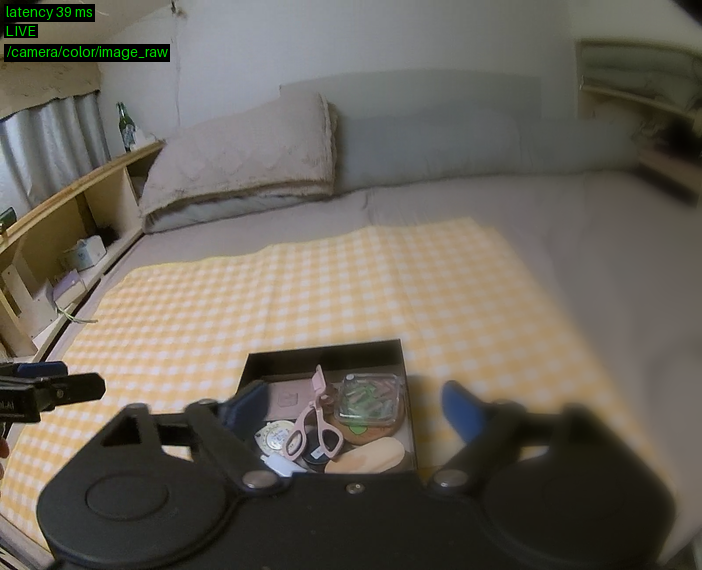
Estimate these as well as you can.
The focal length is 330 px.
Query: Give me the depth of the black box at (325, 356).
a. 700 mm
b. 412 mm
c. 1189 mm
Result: b
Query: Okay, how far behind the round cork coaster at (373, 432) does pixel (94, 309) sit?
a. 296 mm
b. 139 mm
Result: a
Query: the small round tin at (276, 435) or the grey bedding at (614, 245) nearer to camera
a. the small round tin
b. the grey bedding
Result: a
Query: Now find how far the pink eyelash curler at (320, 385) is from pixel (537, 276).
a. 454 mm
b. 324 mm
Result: a
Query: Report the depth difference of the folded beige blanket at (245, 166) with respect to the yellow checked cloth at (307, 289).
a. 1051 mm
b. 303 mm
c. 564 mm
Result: b
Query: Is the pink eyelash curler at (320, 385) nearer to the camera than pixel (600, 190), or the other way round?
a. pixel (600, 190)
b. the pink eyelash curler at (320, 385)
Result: b
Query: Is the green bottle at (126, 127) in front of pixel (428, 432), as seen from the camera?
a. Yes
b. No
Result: b
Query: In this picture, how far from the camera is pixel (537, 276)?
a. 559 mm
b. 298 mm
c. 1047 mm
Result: a
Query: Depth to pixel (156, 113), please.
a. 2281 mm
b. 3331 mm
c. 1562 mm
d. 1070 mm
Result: d
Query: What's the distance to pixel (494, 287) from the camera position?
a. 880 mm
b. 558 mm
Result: b
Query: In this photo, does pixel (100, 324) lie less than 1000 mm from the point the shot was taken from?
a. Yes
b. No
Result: a
